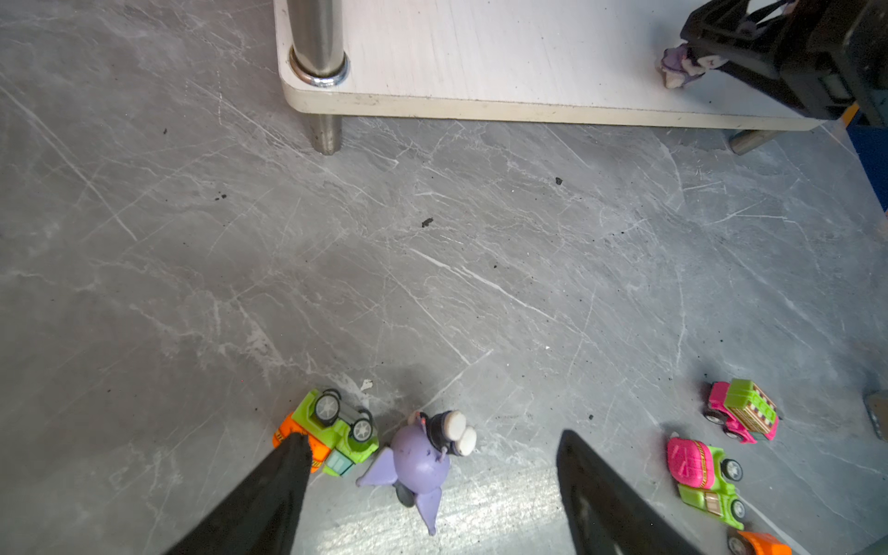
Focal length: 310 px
depth to the purple figurine at 420,464: 16.6 centimeters
wrist cam up-down from the gripper's centerline to the purple figurine at 420,464: 7.3 centimeters down
